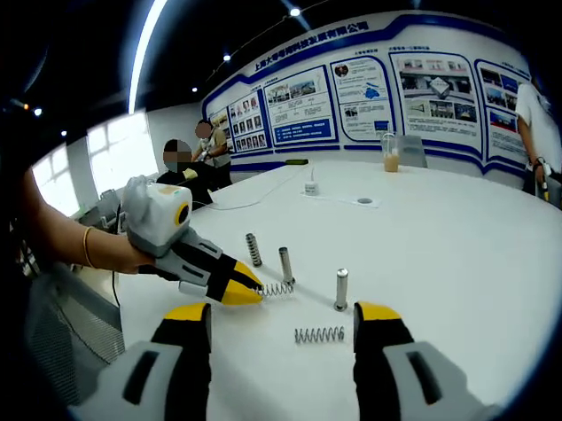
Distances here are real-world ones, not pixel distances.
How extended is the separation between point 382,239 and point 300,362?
9.88 inches

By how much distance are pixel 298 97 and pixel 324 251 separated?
8.513 ft

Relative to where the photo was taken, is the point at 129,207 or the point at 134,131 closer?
the point at 129,207

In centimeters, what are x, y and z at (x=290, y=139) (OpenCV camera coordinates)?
(14.1, -109.5, 273.0)

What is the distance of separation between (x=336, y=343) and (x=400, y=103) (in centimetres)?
218.2

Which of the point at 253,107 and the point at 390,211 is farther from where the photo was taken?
the point at 253,107

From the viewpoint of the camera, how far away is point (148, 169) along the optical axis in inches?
142.65

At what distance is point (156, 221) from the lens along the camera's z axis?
152mm

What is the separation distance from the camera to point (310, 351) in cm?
14.7

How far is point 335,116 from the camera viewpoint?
2.07m

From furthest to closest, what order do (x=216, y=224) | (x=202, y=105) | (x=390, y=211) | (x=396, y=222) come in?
(x=202, y=105)
(x=216, y=224)
(x=390, y=211)
(x=396, y=222)

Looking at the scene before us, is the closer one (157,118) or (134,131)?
(134,131)

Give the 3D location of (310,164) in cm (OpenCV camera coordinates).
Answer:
(18.4, -28.9, 113.1)

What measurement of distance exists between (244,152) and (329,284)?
375.6 centimetres

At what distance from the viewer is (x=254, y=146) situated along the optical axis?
3367mm

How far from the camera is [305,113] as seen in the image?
2.34 meters

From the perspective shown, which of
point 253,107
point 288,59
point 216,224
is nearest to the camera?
point 216,224

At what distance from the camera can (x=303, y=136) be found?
253.7 cm

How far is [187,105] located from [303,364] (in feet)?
17.91

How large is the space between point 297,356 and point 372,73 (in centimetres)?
236.6

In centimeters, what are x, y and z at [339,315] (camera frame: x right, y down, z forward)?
(6.8, 12.1, 18.2)

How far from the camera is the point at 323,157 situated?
8.131 feet

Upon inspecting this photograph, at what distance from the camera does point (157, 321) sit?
0.19 meters
